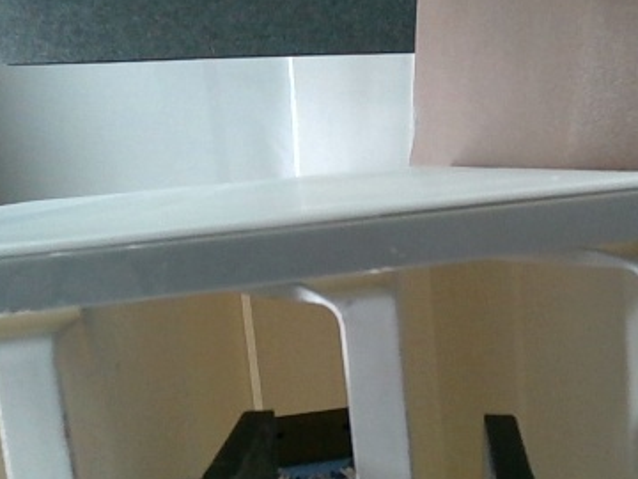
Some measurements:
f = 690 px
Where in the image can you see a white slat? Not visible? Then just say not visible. [378, 382]
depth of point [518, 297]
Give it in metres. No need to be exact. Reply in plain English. Relative to the camera, point [518, 297] sits at a depth of 0.23 m.
